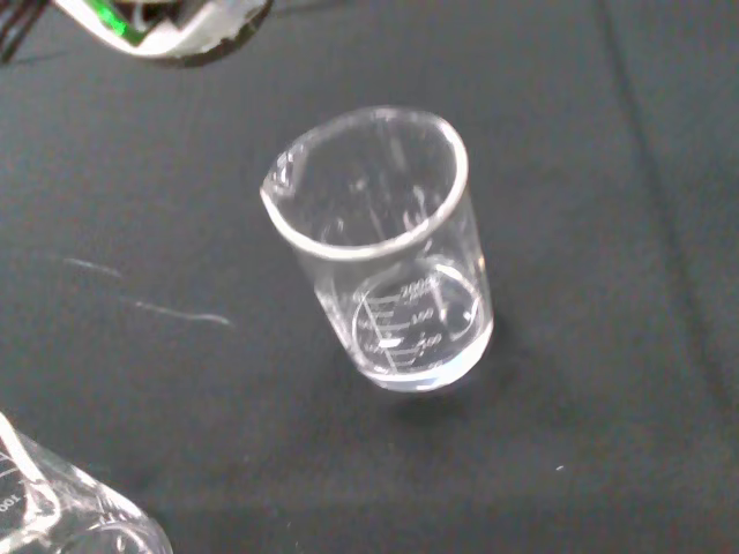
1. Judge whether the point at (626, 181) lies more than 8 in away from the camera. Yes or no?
yes
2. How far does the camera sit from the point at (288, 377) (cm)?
about 31.3 cm
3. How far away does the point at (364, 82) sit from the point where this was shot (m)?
about 0.433 m
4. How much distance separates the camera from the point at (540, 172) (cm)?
about 35.4 cm
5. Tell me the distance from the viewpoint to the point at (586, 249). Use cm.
about 31.8 cm
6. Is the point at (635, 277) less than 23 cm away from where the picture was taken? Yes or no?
no
